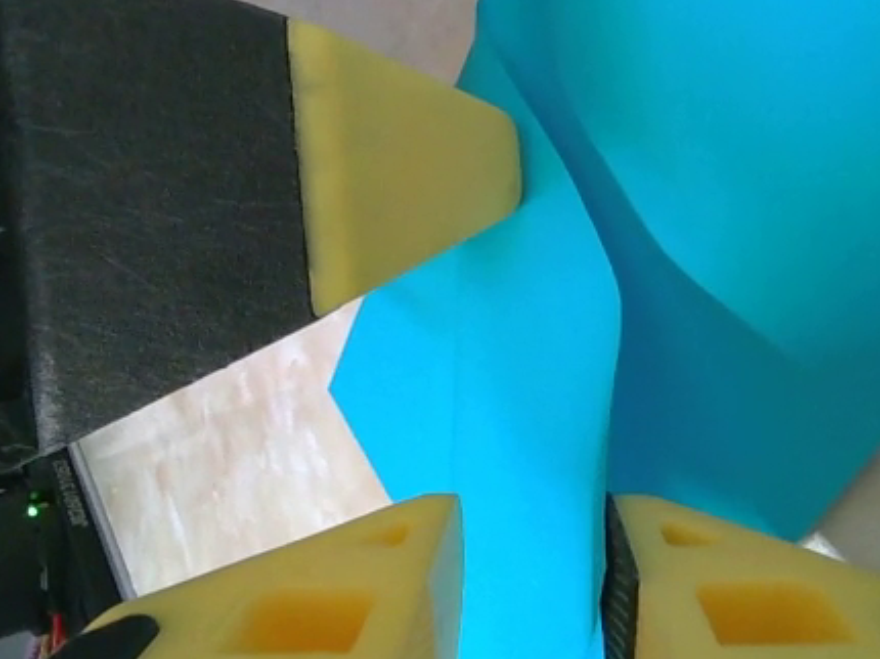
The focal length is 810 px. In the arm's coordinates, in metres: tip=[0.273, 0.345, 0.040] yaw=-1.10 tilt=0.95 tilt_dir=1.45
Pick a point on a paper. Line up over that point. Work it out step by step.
Paper: pixel (860, 37)
Where the gripper would land: (683, 487)
Error right in the image ~ 0.026 m
Error up in the image ~ 0.058 m
Image right, in the arm's axes = (cos(yaw), sin(yaw)) = (cos(-1.10), sin(-1.10)) = (0.454, -0.891)
Image up, in the arm's axes = (-sin(yaw), cos(yaw)) = (0.891, 0.454)
Move = error right * image right + error up * image up = 0.026 * (0.454, -0.891) + 0.058 * (0.891, 0.454) = (0.063, 0.003) m
New position = tip + move = (0.273, 0.345) + (0.063, 0.003) = (0.336, 0.348) m
Distance to move = sqrt(0.063**2 + 0.003**2) = 0.063 m
Lined up to begin with (within 0.02 m)? 0.063 >= 0.02, so no
